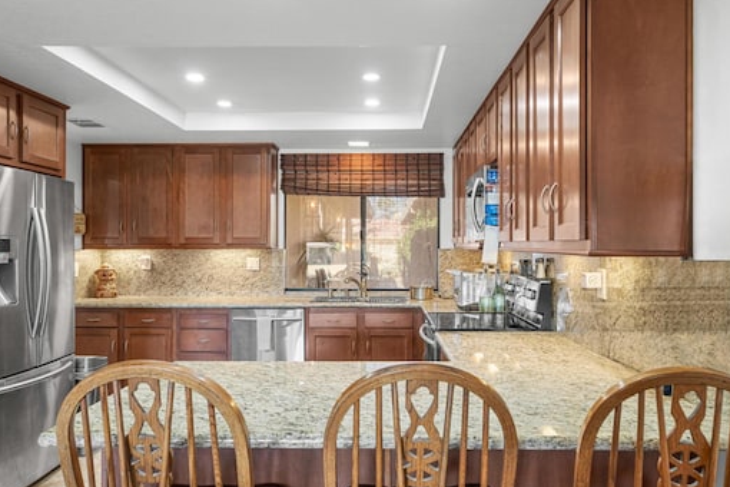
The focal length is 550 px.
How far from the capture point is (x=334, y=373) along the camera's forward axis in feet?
6.78

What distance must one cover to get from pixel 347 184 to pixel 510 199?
8.38 ft

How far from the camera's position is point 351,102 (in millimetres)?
3963

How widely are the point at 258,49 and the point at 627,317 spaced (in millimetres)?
2201

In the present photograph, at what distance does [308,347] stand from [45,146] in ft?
7.77

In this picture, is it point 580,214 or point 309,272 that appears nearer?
point 580,214

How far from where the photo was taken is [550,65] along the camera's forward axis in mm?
2044

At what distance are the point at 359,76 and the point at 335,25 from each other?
115 cm

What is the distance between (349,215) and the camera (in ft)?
17.2

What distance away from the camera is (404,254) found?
17.1 feet

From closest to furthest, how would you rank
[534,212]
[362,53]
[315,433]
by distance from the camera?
[315,433] < [534,212] < [362,53]

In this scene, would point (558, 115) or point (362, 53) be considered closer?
point (558, 115)

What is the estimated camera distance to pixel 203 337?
4.57 m

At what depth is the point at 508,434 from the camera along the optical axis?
112cm

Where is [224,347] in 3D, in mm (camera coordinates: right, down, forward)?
(-1159, 857, 4561)

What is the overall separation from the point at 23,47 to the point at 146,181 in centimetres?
232

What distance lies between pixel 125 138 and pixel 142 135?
0.22 metres

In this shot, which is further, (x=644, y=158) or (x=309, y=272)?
(x=309, y=272)

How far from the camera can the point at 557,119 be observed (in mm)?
1973

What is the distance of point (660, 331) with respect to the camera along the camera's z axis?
74.4 inches

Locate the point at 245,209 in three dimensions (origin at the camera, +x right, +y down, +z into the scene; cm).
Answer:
(-103, -29, 478)

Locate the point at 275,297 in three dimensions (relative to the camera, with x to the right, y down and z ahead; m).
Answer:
(-0.81, 0.49, 5.05)

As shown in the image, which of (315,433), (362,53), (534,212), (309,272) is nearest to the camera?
(315,433)
